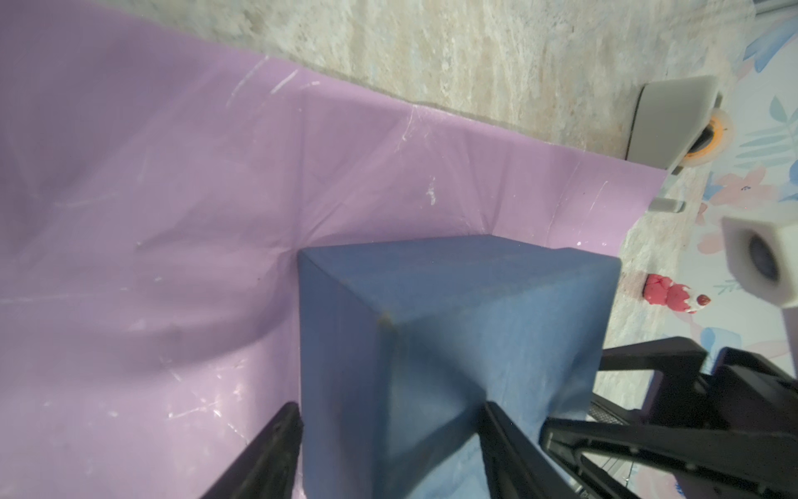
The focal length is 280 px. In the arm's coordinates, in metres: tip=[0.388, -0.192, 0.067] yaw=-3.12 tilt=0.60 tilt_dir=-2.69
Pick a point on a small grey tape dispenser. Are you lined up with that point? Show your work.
Small grey tape dispenser: pixel (673, 121)
Where the gripper would land if lowered straight down: (390, 417)
Offset right in the picture ≈ 0.322 m
Offset up in the picture ≈ 0.125 m
Picture right, in the arm's axes = (cos(yaw), sin(yaw)) = (cos(-3.12), sin(-3.12)) = (-1.000, -0.022)
Picture up, in the arm's axes = (-sin(yaw), cos(yaw)) = (0.022, -1.000)
Move = offset right · picture right + offset up · picture up = 0.322 · (-1.000, -0.022) + 0.125 · (0.022, -1.000) = (-0.319, -0.132) m
New position = tip + move = (0.388, -0.192) + (-0.319, -0.132) = (0.069, -0.324) m
Length of the move = √((-0.319)² + (-0.132)²) = 0.345 m
Lined up (within 0.02 m)? 0.345 ≥ 0.02, so no
